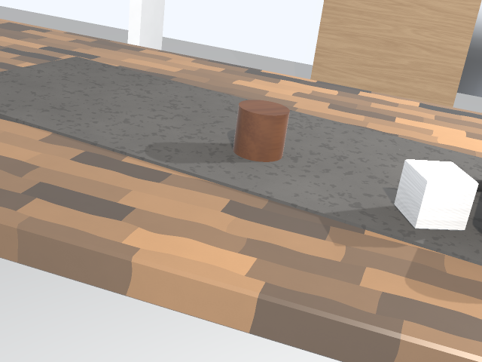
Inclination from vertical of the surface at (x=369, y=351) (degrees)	0
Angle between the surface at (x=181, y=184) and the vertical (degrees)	90
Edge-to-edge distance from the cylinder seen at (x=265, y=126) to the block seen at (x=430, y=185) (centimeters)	10.6
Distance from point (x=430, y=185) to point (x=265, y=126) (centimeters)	14.3
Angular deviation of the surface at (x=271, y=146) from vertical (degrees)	0
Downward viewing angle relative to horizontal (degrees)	23
